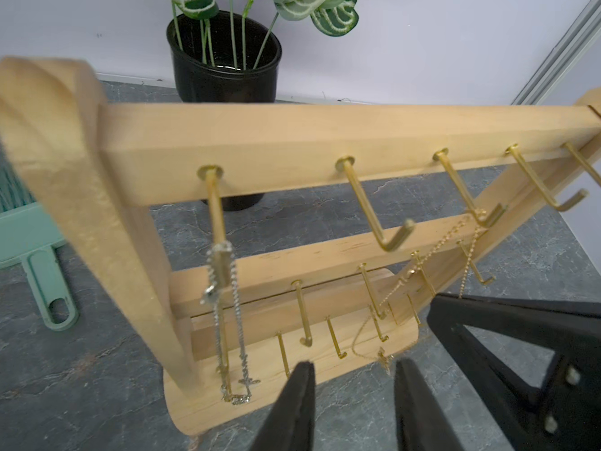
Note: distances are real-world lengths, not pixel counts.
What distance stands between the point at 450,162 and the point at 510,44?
1.988 ft

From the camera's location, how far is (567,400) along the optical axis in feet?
0.33

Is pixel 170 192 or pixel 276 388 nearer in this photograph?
pixel 170 192

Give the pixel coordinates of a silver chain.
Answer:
(238, 314)

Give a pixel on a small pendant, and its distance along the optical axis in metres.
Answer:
(383, 354), 0.313 metres

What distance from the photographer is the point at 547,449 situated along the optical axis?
0.345 ft

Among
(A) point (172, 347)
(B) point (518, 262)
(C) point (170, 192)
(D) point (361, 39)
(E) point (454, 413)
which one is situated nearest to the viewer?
(C) point (170, 192)

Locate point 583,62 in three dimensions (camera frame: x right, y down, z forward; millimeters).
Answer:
(553, -299, 496)

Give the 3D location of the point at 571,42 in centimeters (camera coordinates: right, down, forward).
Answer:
(52.5, -33.4, 49.4)

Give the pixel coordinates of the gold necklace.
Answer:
[469, 261]

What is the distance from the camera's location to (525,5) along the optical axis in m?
0.45

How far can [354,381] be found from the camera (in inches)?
12.35

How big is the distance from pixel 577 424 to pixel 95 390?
0.33 m

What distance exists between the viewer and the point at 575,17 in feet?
1.55

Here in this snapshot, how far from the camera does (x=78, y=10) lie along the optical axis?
0.43 metres

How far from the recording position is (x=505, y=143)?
0.11 metres

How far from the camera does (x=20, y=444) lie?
26.9 centimetres

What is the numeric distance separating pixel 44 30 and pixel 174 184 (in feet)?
1.74

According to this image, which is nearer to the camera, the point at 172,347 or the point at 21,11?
the point at 172,347

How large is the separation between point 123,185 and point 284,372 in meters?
0.24
